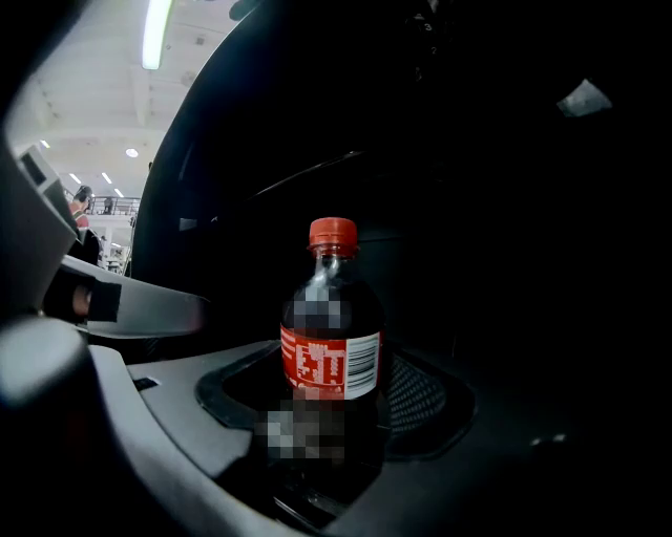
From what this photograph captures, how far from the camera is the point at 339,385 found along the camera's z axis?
0.221 feet

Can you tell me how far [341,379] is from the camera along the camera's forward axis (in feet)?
0.221
